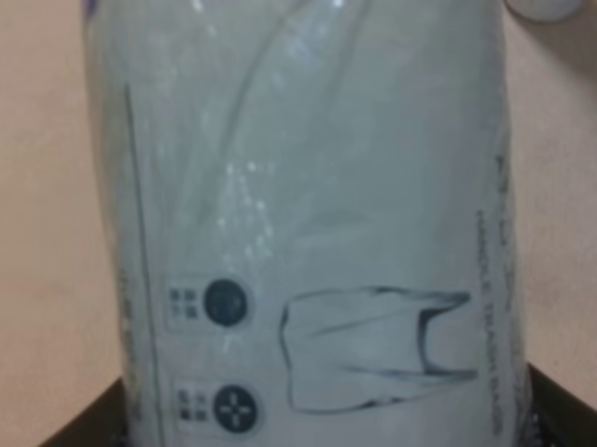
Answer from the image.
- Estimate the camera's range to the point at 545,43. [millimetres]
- around 374 mm
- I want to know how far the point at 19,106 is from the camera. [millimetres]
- around 332 mm
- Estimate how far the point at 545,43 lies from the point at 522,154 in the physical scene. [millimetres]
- around 83 mm
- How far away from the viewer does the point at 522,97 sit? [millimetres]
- around 362 mm
